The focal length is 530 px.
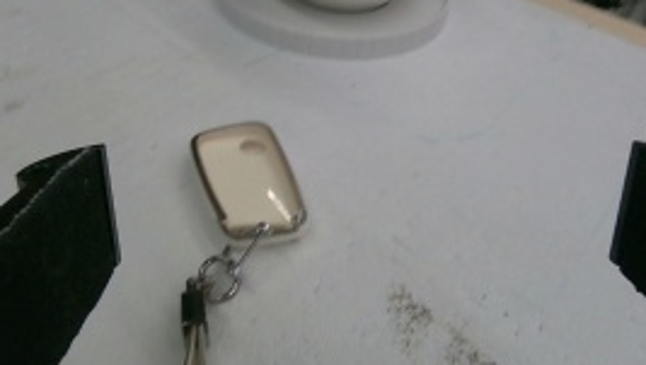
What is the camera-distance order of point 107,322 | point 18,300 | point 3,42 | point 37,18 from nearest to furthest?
1. point 18,300
2. point 107,322
3. point 3,42
4. point 37,18

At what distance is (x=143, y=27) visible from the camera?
1.090 ft

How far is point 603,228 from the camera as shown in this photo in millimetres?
247

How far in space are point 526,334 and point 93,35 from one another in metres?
0.294

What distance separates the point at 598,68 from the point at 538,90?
2.26 inches

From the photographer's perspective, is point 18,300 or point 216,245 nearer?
point 18,300

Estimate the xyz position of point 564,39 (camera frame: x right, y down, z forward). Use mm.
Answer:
(169, -100, 366)

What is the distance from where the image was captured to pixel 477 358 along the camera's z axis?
19.7cm

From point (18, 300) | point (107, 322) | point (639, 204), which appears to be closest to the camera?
point (18, 300)

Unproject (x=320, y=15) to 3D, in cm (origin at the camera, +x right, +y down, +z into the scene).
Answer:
(-0.2, -10.9, 33.5)

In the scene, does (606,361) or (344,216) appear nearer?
(606,361)

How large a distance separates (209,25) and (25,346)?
1.002 ft

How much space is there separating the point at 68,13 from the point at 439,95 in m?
0.248

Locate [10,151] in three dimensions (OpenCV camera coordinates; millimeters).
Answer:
(-150, -15, 247)

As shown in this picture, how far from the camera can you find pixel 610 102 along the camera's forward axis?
1.042 ft

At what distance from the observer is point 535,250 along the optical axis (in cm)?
23.4

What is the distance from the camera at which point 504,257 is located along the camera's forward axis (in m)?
0.230

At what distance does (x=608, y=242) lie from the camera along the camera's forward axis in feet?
0.790

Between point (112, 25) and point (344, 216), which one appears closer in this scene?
point (344, 216)

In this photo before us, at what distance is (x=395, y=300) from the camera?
0.692 ft

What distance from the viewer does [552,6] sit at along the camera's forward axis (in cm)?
41.2

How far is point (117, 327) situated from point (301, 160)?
0.113m

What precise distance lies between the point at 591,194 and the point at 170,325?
204 millimetres
